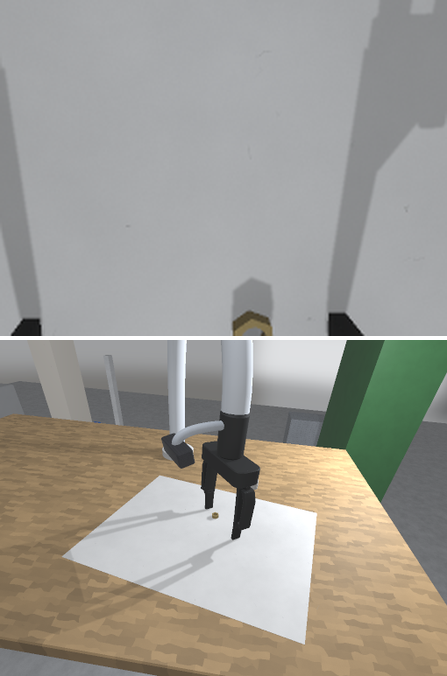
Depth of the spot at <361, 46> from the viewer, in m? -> 0.158 m
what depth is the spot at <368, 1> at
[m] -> 0.156 m
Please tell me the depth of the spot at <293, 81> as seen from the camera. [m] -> 0.158 m
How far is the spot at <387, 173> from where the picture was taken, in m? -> 0.166 m
